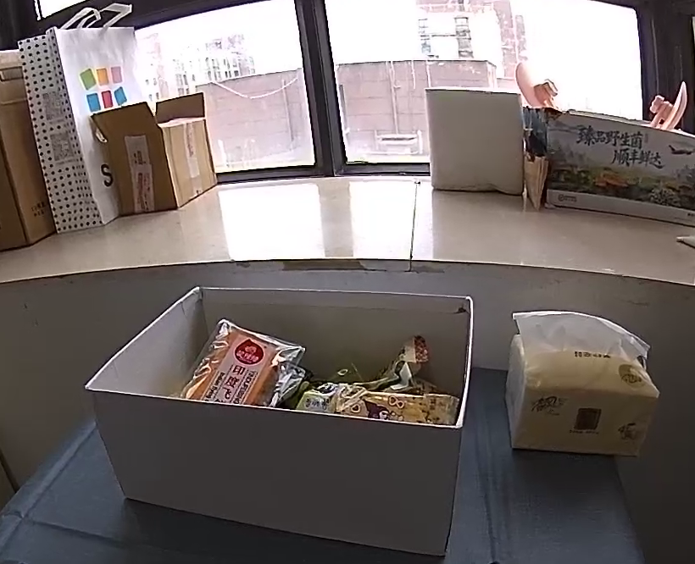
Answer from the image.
The spot at (x=70, y=232) sits 88.8cm from the camera.
The camera sees the spot at (x=242, y=389) at a depth of 43.5cm.
A straight line from the spot at (x=303, y=394) to the spot at (x=70, y=232) would be 69.4cm long.
From the viewpoint of this photo, the spot at (x=303, y=394) is 42.7cm away.
Between the spot at (x=442, y=334) and the spot at (x=69, y=411), the distance is 59.3cm.
The camera's distance to the spot at (x=262, y=270) comes out to 59.4cm.
The actual distance between the spot at (x=414, y=328) and the spot at (x=262, y=270) is close to 19.3cm.
Looking through the camera, the spot at (x=414, y=328) is about 50.5cm away.
